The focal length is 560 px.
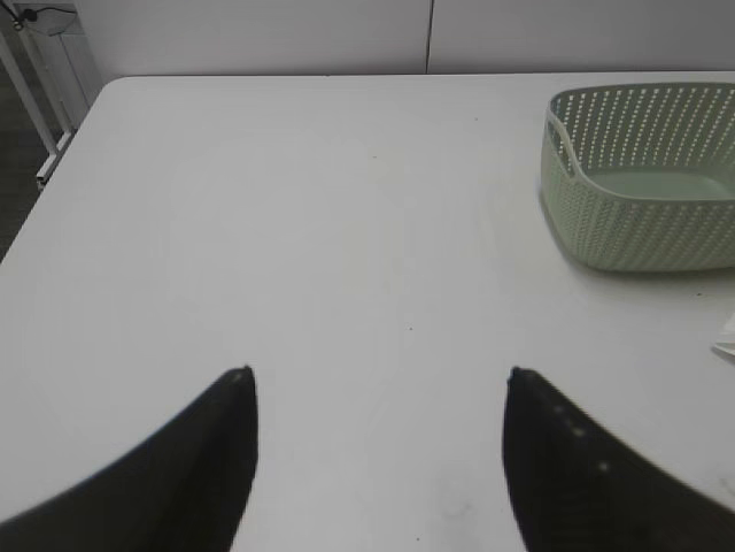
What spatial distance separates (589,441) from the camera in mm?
88

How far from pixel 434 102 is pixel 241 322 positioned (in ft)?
1.212

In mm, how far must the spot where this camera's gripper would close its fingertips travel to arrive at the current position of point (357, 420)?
274

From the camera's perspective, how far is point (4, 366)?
1.325ft

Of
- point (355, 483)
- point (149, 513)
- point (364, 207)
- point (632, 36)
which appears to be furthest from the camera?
point (632, 36)

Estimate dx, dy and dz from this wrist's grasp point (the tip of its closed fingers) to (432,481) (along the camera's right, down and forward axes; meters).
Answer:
(0.036, 0.106, 0.235)

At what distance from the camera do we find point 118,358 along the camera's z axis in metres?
0.411

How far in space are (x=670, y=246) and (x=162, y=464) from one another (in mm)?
440

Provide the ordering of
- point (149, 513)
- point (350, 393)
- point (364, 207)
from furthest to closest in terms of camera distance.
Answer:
point (364, 207) → point (350, 393) → point (149, 513)

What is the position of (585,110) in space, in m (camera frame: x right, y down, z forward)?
(0.198, -0.138, 0.526)

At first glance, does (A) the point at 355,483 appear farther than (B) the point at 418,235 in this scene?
No

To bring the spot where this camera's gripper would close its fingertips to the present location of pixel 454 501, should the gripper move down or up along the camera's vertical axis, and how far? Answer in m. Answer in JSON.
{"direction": "down", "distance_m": 0.115}

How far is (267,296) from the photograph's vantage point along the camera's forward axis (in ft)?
1.492

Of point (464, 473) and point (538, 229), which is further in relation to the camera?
point (538, 229)

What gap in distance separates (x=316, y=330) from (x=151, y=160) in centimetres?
27.6

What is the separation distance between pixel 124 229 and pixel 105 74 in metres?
0.288

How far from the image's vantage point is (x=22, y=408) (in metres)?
0.382

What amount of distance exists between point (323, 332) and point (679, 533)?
0.375 meters

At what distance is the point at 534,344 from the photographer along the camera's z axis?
0.429m

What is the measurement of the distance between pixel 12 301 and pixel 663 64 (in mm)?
779

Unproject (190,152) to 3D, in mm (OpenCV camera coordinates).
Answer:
(-187, -111, 583)

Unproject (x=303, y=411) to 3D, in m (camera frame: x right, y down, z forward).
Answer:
(-0.046, 0.103, 0.386)

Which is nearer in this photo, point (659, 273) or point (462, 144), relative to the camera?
point (659, 273)

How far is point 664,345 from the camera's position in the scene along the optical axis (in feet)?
1.418

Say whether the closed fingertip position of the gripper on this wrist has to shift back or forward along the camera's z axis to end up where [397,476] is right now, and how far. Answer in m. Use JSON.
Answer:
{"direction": "forward", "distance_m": 0.237}

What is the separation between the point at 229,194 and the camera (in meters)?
0.539

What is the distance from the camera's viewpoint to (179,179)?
1.812 ft
